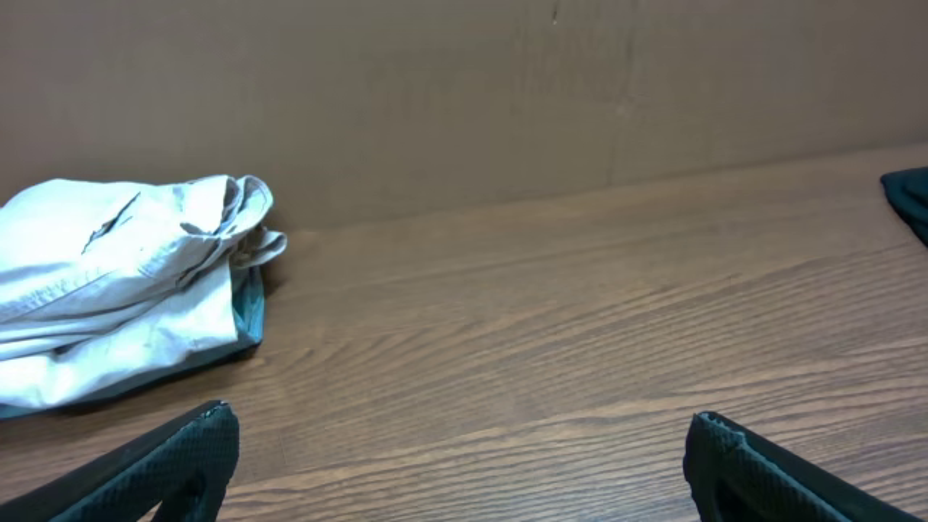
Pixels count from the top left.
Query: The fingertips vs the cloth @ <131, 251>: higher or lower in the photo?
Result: lower
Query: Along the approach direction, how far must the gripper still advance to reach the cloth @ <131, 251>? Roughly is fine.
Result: 9 in
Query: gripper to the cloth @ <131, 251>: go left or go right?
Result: left
